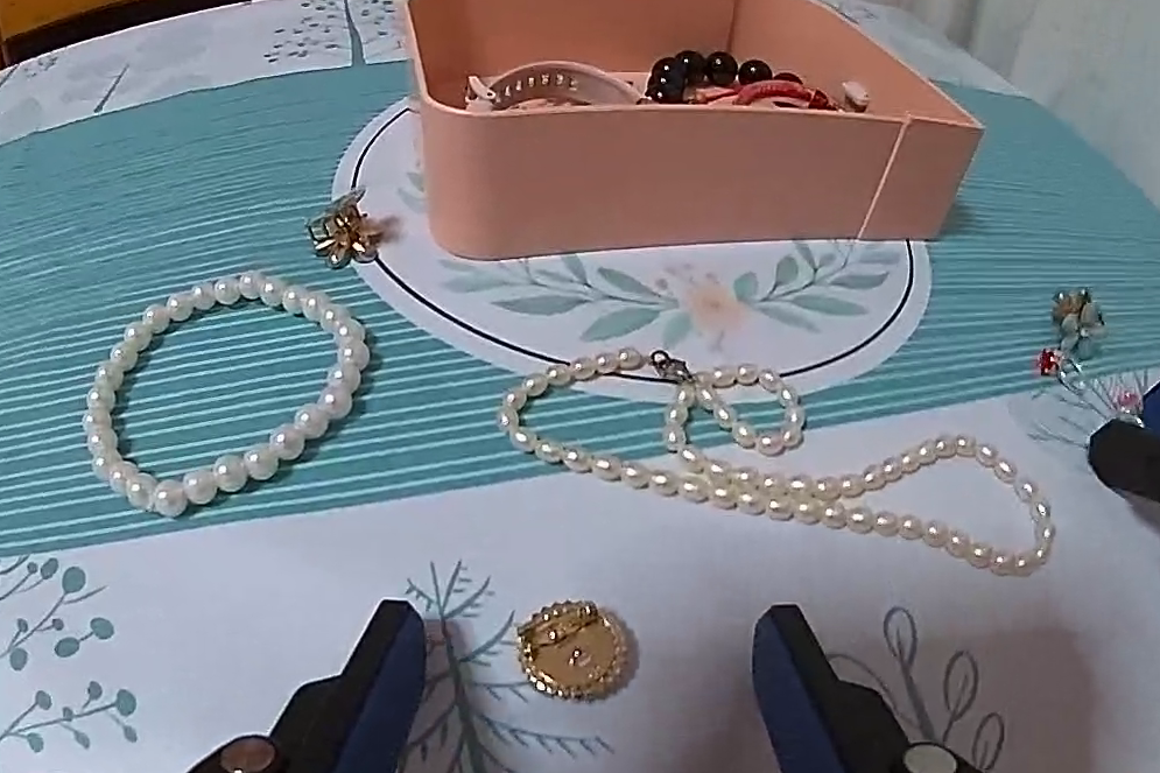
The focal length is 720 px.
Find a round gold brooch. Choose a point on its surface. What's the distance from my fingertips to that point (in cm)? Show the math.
Where the fingertips would meet: at (576, 628), depth ≈ 13.1 cm
Round gold brooch: at (574, 652), depth ≈ 12.7 cm
Forward = object depth - fingertip depth = 12.7 - 13.1 = -0.4 cm
Right of the fingertips ≈ 0.0 cm
Down from the fingertips ≈ 0.3 cm
Distance = √(forward² + right² + down²) = √((-0.4)² + 0.0² + 0.3²) = 0.5 cm
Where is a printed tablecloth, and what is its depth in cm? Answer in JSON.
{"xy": [1, 303], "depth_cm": 17.2}
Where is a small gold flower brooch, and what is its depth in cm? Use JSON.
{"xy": [346, 230], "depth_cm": 18.9}
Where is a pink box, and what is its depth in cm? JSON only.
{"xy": [679, 182], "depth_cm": 18.9}
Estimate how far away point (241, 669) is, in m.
0.119
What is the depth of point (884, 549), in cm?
14.9
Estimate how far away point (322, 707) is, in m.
0.087
